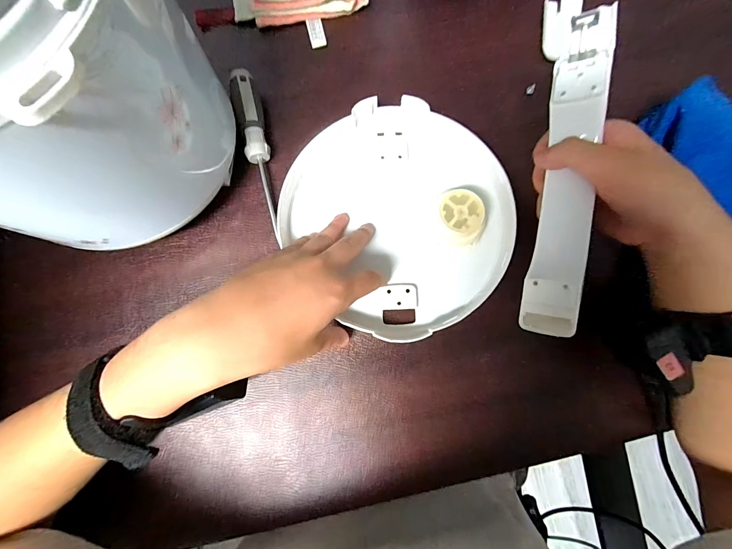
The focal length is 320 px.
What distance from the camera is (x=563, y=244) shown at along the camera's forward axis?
0.748ft

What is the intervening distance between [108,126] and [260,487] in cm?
28.4

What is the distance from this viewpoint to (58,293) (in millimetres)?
294

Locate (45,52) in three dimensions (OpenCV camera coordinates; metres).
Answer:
(-0.135, -0.093, 0.133)

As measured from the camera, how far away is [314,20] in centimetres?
34.0

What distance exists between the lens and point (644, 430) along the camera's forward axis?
0.28 metres

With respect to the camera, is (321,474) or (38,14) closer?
(38,14)

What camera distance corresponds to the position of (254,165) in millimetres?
307

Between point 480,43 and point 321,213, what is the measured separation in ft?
0.83

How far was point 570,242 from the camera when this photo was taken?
0.742ft

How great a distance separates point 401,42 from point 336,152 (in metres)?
0.16

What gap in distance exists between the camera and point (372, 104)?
303 millimetres

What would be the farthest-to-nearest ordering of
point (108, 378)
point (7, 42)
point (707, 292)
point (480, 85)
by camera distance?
point (480, 85) > point (707, 292) > point (108, 378) > point (7, 42)

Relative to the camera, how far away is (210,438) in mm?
276

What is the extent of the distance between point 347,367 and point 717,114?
37.9cm

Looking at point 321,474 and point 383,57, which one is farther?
point 383,57

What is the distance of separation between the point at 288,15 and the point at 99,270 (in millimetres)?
321

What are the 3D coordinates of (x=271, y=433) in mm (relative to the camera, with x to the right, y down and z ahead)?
(-83, 140, 279)

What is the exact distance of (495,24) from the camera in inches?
13.37

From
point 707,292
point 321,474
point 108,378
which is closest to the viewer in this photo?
point 108,378

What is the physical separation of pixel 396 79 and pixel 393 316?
25.3 cm

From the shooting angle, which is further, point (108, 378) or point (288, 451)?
point (288, 451)

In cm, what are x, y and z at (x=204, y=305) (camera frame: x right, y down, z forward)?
(-9.4, 1.8, 18.4)
